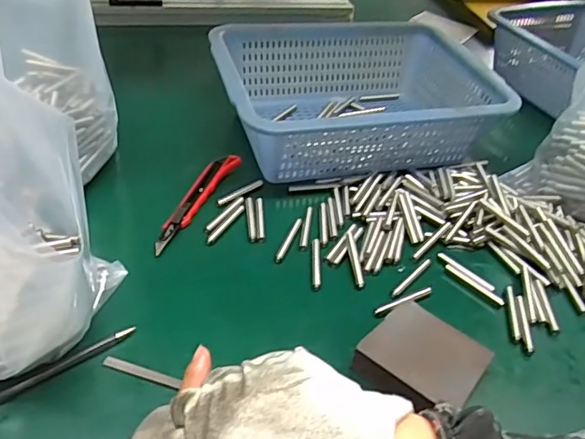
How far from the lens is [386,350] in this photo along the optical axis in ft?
1.265

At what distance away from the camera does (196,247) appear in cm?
48.8

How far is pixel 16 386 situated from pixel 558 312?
437 mm

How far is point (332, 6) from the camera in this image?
947 millimetres

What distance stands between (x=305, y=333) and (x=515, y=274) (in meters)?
0.210

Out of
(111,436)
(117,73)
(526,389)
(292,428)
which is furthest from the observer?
(117,73)

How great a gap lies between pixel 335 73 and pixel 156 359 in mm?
463

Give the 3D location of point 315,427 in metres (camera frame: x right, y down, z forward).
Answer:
(0.010, 0.087, 0.221)

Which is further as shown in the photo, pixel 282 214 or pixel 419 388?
pixel 282 214

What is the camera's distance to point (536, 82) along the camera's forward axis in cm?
73.7

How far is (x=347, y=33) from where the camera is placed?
27.47 inches

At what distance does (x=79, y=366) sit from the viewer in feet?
1.259

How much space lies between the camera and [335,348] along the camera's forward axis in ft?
1.363

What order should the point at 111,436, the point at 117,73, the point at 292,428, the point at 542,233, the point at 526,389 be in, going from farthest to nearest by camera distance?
the point at 117,73 > the point at 542,233 > the point at 526,389 > the point at 111,436 > the point at 292,428

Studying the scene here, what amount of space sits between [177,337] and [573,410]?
0.992 ft

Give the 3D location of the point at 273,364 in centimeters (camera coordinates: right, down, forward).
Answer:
(-0.9, 6.8, 24.8)

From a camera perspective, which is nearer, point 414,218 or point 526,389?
point 526,389

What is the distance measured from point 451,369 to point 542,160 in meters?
0.306

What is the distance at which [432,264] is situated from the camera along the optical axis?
497 mm

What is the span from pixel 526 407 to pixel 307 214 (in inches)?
9.99

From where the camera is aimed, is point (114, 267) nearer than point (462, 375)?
No

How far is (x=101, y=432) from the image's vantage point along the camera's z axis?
35.0cm

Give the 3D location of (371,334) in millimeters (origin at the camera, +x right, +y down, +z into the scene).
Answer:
(59, 86, 398)
